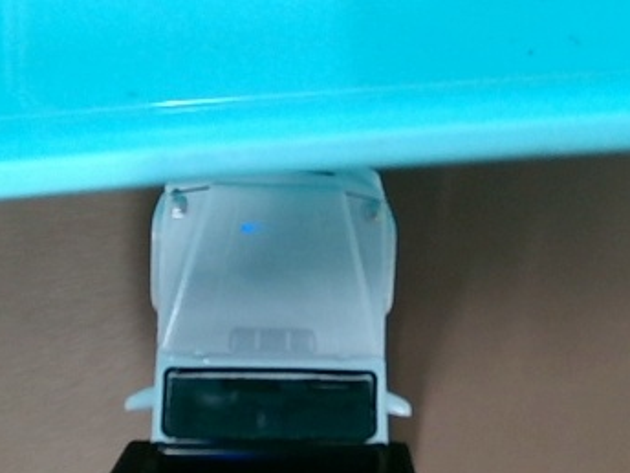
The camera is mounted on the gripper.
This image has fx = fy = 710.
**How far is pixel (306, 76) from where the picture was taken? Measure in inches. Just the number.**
7.1

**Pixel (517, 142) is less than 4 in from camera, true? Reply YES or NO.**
NO

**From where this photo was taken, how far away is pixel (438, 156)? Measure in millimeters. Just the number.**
178

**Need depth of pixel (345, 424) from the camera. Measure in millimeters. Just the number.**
142

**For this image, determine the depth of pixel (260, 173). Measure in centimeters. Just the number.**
15.1

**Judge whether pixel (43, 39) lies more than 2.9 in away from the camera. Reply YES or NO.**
YES

